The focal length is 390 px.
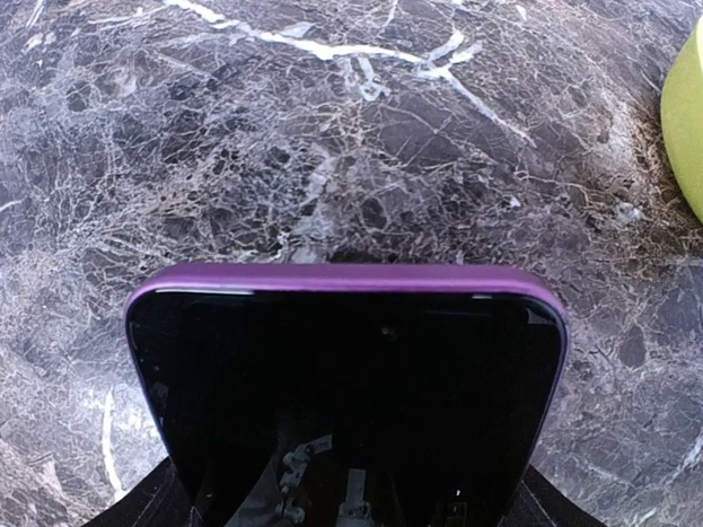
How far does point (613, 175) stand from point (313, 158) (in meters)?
0.122

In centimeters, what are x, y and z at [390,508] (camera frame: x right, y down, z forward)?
(0.8, 4.9, 6.7)

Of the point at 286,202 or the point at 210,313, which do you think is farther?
the point at 286,202

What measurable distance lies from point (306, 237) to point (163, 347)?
80 mm

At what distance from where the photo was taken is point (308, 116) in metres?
0.133

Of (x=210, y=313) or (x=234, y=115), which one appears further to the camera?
(x=234, y=115)

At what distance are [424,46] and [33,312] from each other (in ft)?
0.647

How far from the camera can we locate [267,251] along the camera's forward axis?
0.421ft

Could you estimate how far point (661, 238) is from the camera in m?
0.131

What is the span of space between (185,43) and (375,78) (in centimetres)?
8.3

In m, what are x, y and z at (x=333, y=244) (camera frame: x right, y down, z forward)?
(-0.006, -0.006, 0.129)

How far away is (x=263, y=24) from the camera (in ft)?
0.452

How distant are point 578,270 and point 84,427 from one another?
0.203 meters

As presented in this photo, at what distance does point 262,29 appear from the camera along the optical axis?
138mm

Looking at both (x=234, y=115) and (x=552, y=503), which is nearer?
(x=552, y=503)

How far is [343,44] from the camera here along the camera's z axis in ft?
0.449

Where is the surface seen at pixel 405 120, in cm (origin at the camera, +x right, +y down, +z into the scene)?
(2.0, -5.2, 13.4)

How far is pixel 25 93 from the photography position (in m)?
0.135

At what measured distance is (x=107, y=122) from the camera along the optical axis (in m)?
0.133

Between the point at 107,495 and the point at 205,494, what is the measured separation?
9.6cm

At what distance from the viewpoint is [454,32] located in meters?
0.138
